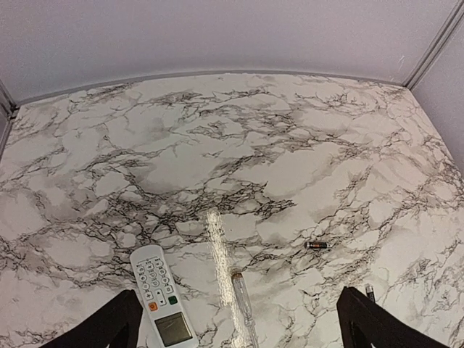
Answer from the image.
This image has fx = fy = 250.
How far should I advance the hand so its fingertips are level with the remote control at pixel (164, 309)? Still 4.3 in.
Give the horizontal offset in the image from the fingertips to the remote control at pixel (164, 309). Close to 3.5 in to the left.
up or down in the picture so the gripper points at the remote control at pixel (164, 309) Shift down, then it points at the remote control at pixel (164, 309).
